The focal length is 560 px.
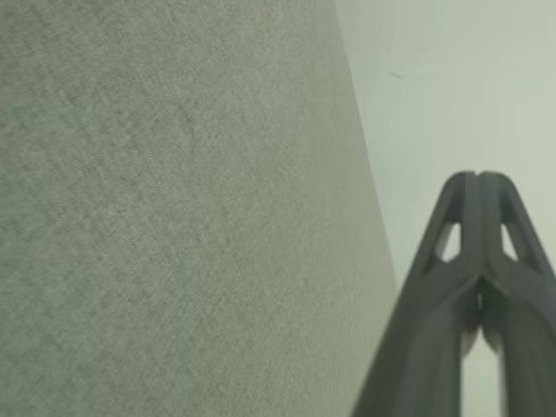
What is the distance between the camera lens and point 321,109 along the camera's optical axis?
39.0cm

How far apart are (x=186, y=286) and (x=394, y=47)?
464 millimetres

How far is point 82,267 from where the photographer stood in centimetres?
19.6

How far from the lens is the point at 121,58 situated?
206mm

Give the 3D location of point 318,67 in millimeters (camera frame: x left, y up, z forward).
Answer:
(-27, 97, 386)

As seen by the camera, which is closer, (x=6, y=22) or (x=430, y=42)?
(x=6, y=22)

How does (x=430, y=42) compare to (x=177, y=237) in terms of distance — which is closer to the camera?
(x=177, y=237)

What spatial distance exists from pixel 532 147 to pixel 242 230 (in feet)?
1.623

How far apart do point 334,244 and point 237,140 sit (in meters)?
0.147

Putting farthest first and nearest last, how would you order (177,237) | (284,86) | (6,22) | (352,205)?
(352,205) → (284,86) → (177,237) → (6,22)

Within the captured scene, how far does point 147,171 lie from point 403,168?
537 mm

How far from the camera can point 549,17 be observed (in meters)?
0.540

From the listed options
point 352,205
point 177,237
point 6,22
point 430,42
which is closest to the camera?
point 6,22

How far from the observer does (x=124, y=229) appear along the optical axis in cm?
21.0

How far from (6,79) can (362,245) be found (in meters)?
0.336

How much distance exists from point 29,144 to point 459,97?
54.2 cm

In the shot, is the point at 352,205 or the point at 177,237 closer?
the point at 177,237

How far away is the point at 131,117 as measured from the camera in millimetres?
211

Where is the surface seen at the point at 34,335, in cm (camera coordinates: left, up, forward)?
(6.5, -3.5, 18.2)

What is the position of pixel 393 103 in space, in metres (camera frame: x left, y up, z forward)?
(-0.136, 0.128, 0.660)

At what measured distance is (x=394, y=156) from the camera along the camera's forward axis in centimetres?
70.7

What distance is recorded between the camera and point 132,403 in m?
0.216

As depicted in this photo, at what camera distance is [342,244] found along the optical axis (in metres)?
0.420
